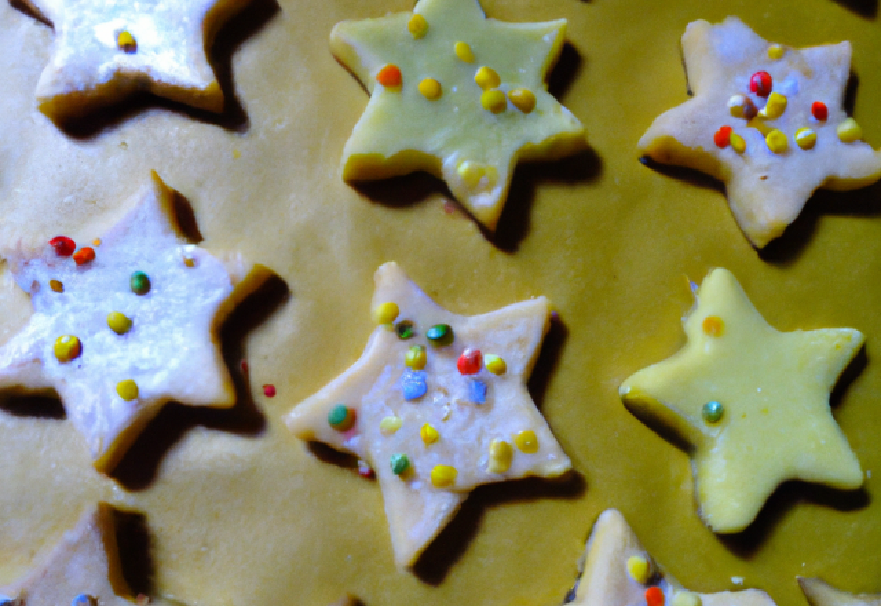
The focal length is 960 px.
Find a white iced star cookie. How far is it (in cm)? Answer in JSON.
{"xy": [437, 406], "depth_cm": 19.3}
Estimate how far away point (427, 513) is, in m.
0.189
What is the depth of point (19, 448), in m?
0.198
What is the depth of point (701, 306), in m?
0.203
